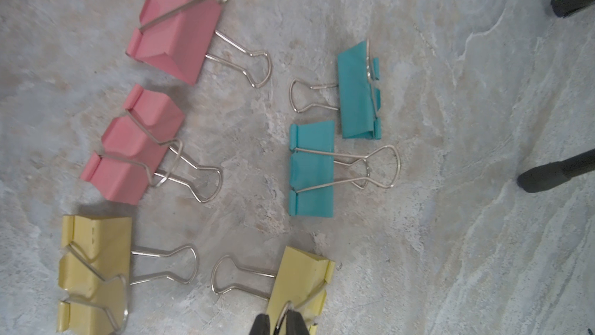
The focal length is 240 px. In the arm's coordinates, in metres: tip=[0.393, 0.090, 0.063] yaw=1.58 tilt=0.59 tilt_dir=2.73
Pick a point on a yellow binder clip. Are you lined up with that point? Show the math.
Yellow binder clip: pixel (303, 277)
Going straight down, the gripper lands at: (258, 285)
Offset right in the picture ≈ 0.020 m
Offset up in the picture ≈ 0.009 m
Picture right, in the arm's axes = (cos(yaw), sin(yaw)) = (cos(1.58), sin(1.58)) = (-0.009, 1.000)
Picture up, in the arm's axes = (-sin(yaw), cos(yaw)) = (-1.000, -0.009)
Move = offset right × picture right + offset up × picture up = 0.020 × (-0.009, 1.000) + 0.009 × (-1.000, -0.009) = (-0.009, 0.020) m
Target = tip + move = (0.393, 0.090) + (-0.009, 0.020) = (0.384, 0.110) m
Length of the move = √((-0.009)² + 0.020²) = 0.022 m
Lined up (within 0.02 m)? 0.022 ≥ 0.02, so no
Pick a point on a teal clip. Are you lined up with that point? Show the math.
Teal clip: pixel (312, 138)
Going straight down, the gripper lands at: (258, 285)
Offset right in the picture ≈ 0.027 m
Offset up in the picture ≈ 0.081 m
Picture right, in the arm's axes = (cos(yaw), sin(yaw)) = (cos(1.58), sin(1.58)) = (-0.009, 1.000)
Picture up, in the arm's axes = (-sin(yaw), cos(yaw)) = (-1.000, -0.009)
Move = offset right × picture right + offset up × picture up = 0.027 × (-0.009, 1.000) + 0.081 × (-1.000, -0.009) = (-0.081, 0.026) m
Target = tip + move = (0.393, 0.090) + (-0.081, 0.026) = (0.312, 0.116) m
Length of the move = √((-0.081)² + 0.026²) = 0.085 m
Lined up (within 0.02 m)? 0.085 ≥ 0.02, so no
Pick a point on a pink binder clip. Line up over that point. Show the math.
Pink binder clip: pixel (169, 43)
Going straight down, the gripper lands at: (258, 285)
Offset right in the picture ≈ -0.048 m
Offset up in the picture ≈ 0.112 m
Picture right, in the arm's axes = (cos(yaw), sin(yaw)) = (cos(1.58), sin(1.58)) = (-0.009, 1.000)
Picture up, in the arm's axes = (-sin(yaw), cos(yaw)) = (-1.000, -0.009)
Move = offset right × picture right + offset up × picture up = -0.048 × (-0.009, 1.000) + 0.112 × (-1.000, -0.009) = (-0.112, -0.049) m
Target = tip + move = (0.393, 0.090) + (-0.112, -0.049) = (0.281, 0.041) m
Length of the move = √((-0.112)² + (-0.049)²) = 0.122 m
Lined up before moving (within 0.02 m)? 0.122 ≥ 0.02, so no
